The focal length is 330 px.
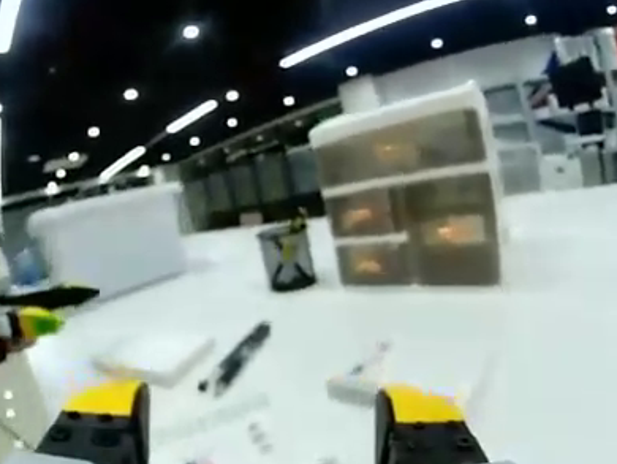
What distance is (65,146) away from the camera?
427.0 cm

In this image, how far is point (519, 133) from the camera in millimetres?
4036

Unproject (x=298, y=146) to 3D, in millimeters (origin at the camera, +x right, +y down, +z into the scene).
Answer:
(-158, -1441, 5541)

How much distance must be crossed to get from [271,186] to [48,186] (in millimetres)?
4016

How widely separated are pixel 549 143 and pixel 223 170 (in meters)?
5.322

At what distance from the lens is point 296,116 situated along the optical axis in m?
5.480

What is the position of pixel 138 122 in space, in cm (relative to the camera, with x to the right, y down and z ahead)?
(-264.4, -175.0, 460.6)

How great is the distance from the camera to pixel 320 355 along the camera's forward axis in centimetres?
30.8

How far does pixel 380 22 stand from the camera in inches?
124.76

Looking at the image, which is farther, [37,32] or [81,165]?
[81,165]

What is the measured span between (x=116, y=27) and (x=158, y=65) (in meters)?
0.991

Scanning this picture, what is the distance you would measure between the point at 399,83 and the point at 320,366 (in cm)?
572.6

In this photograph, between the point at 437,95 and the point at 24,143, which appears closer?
the point at 437,95

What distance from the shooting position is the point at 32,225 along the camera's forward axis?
0.568 metres

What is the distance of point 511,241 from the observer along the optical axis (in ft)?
1.652

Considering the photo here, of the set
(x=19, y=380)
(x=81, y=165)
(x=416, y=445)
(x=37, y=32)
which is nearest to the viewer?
(x=416, y=445)

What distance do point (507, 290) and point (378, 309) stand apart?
158 millimetres

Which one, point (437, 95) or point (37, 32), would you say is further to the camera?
point (37, 32)

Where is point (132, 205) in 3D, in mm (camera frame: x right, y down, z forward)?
(-426, -66, 732)

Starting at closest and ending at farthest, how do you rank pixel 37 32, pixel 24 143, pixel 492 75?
pixel 37 32 < pixel 24 143 < pixel 492 75

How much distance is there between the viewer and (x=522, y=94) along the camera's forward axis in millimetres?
3850

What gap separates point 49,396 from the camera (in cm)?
25.9

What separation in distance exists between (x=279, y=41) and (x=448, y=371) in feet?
13.622
